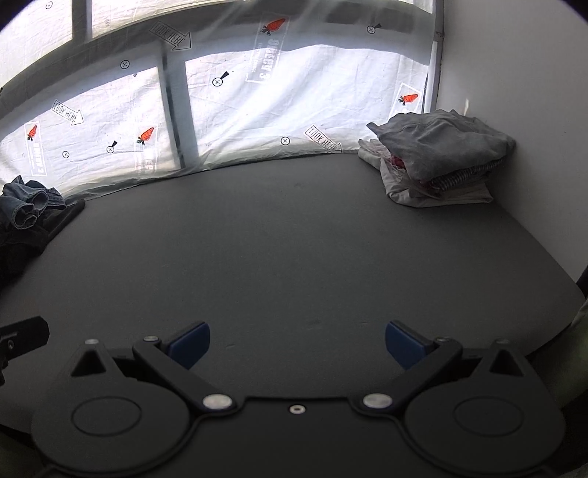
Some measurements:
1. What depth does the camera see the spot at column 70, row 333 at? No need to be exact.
Its depth is about 13 in.
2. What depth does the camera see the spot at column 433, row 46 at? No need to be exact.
Its depth is about 24 in.
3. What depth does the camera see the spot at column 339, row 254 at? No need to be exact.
Its depth is about 19 in.
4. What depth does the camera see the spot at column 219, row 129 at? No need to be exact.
Its depth is about 28 in.
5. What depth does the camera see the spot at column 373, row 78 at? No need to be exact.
Its depth is about 27 in.
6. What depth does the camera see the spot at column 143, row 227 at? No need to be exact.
Its depth is about 22 in.
